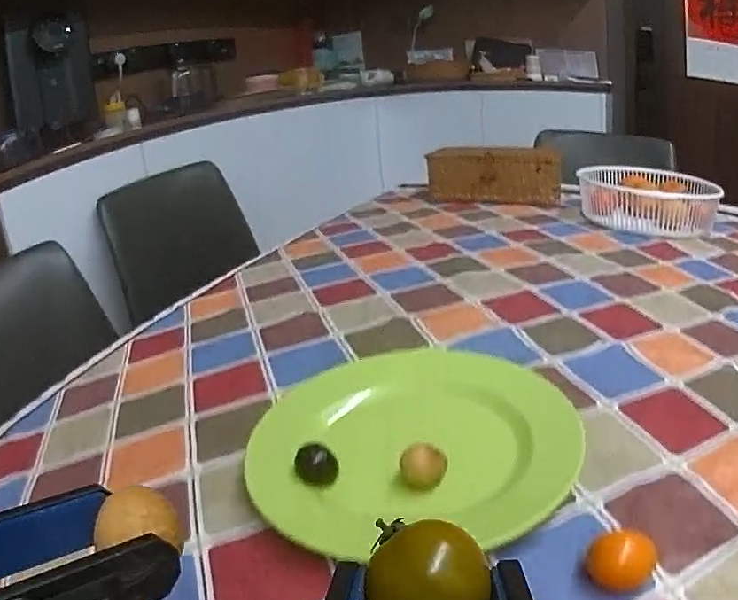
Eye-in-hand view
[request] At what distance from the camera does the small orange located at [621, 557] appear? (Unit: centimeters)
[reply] 22.0 cm.
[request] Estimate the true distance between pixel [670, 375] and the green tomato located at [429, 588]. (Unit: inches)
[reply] 15.3 in.
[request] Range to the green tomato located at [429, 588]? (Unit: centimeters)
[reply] 9.8 cm.
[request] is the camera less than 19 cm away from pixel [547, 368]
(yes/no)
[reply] No.
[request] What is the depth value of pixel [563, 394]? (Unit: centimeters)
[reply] 35.9 cm.
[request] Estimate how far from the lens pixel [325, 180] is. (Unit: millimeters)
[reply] 1859 mm.
